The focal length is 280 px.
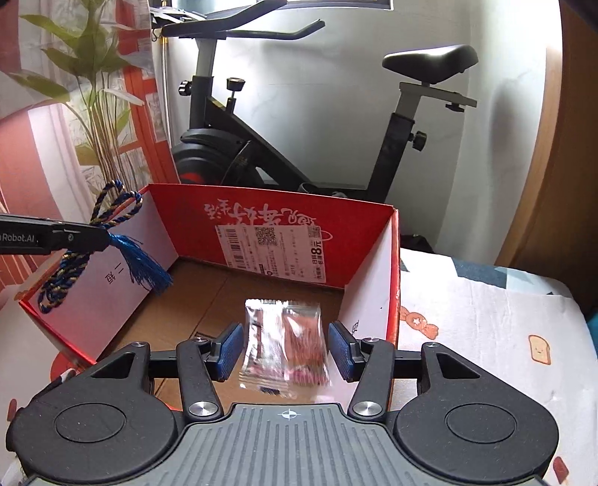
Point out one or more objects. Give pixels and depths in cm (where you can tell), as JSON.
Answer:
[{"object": "plant", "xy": [93, 112], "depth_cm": 44.3}, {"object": "clear foil snack packet", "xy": [286, 348]}, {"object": "cord", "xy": [59, 282]}]

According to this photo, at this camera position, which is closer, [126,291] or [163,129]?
[126,291]

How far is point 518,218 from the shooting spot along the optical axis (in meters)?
0.368

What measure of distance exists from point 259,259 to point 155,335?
15.2 cm

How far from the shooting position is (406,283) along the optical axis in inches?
13.43

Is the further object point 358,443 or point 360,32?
point 360,32

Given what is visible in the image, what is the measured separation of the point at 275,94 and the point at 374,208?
0.859 m

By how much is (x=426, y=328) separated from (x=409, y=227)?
0.876 meters

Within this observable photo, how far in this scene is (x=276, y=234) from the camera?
301mm

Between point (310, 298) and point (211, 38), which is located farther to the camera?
point (211, 38)

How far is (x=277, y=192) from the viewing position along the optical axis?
271 millimetres

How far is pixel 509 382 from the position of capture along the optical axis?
0.687 feet

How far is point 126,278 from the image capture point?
0.293 m

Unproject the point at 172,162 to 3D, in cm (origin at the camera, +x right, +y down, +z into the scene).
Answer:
(-33.5, -28.5, 73.2)

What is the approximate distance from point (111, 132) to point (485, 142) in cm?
93.0

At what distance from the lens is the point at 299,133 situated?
37.82 inches

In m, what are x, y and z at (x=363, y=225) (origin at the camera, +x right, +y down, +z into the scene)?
(0.073, -0.034, 0.262)

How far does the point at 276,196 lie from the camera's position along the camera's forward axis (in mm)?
274
